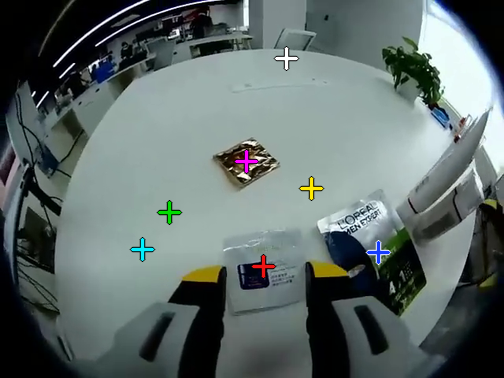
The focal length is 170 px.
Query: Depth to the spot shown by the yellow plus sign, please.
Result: ~7.2 inches
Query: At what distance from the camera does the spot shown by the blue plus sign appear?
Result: ~5.2 inches
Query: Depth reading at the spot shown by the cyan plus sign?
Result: ~5.6 inches
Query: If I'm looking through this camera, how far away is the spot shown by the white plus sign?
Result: ~21.3 inches
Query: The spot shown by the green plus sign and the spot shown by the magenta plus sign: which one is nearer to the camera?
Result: the spot shown by the green plus sign
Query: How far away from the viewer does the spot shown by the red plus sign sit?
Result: ~4.4 inches
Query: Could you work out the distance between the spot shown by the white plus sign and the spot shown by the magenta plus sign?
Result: ~25.2 inches
